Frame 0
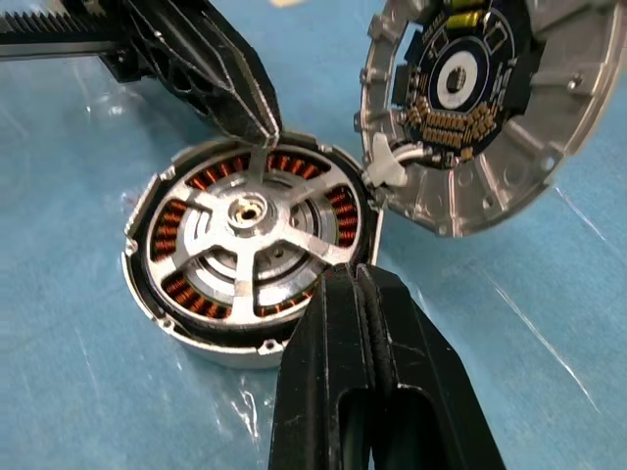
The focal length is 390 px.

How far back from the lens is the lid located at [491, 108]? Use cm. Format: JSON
{"result_cm": 10.2}
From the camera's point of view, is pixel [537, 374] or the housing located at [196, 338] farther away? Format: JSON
{"result": "pixel [537, 374]"}
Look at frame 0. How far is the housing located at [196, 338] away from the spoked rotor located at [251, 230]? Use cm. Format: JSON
{"result_cm": 3.9}
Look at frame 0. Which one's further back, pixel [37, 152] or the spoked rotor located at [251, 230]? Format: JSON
{"result": "pixel [37, 152]"}
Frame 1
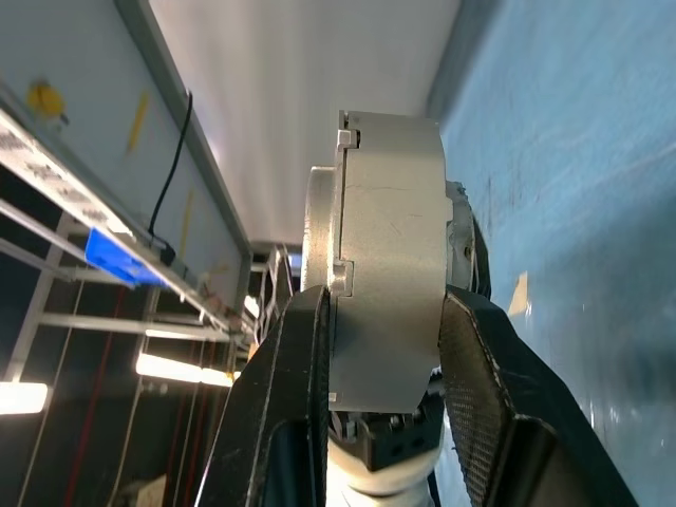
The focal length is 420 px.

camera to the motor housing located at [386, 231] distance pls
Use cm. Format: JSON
{"result_cm": 9.5}
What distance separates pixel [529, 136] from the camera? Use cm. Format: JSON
{"result_cm": 34.2}
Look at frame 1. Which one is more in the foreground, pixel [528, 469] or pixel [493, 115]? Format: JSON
{"result": "pixel [528, 469]"}
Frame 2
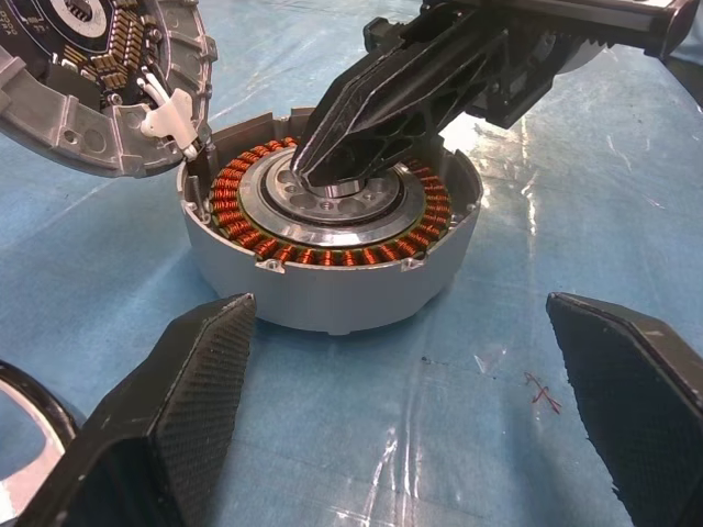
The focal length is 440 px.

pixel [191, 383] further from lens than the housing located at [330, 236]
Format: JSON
{"result": false}
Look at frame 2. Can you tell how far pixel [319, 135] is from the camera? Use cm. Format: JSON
{"result_cm": 11.5}
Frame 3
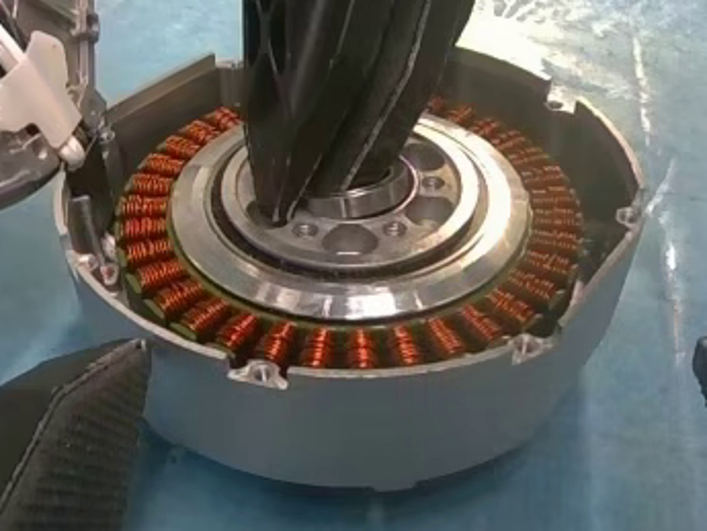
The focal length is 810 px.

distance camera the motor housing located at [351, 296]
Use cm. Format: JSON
{"result_cm": 11.2}
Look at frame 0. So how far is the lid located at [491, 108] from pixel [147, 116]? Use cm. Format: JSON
{"result_cm": 19.9}
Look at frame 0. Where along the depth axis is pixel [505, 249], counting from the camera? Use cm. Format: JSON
{"result_cm": 18.1}
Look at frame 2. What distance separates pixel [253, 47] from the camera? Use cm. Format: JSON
{"result_cm": 35.3}
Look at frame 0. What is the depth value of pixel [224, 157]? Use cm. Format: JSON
{"result_cm": 14.6}
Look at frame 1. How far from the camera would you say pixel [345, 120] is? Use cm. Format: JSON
{"result_cm": 11.2}
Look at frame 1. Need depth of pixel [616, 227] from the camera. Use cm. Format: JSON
{"result_cm": 21.4}
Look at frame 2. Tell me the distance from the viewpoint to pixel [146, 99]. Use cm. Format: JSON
{"result_cm": 12.0}
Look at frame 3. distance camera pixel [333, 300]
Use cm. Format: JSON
{"result_cm": 11.1}
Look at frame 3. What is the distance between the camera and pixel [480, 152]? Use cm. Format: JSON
{"result_cm": 13.6}
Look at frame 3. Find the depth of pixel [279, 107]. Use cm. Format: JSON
{"result_cm": 11.0}
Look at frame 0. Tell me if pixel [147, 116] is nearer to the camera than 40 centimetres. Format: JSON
{"result": true}
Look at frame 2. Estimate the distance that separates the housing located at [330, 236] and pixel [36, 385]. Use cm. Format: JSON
{"result_cm": 8.3}
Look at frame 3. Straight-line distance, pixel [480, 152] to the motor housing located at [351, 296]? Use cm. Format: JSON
{"result_cm": 4.0}
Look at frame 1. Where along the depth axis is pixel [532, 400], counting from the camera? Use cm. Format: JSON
{"result_cm": 6.2}
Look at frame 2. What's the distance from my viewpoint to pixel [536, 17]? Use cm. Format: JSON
{"result_cm": 11.0}
